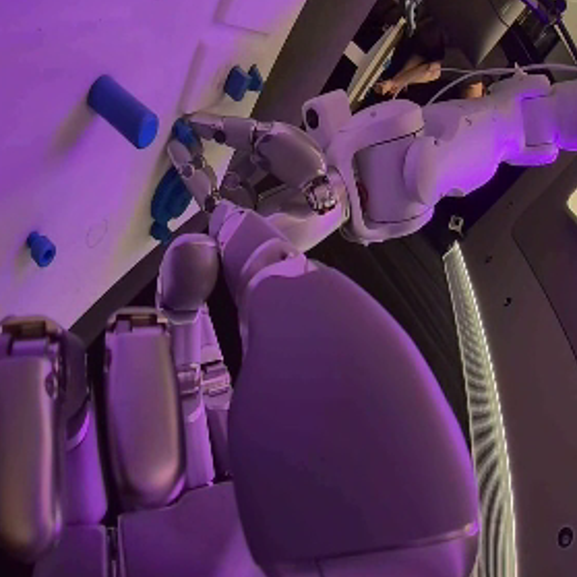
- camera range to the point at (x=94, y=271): 21.5 centimetres.
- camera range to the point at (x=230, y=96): 24.2 centimetres.
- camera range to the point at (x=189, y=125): 21.7 centimetres.
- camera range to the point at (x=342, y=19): 43.2 centimetres.
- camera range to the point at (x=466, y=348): 224.6 centimetres.
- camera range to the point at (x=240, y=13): 18.1 centimetres.
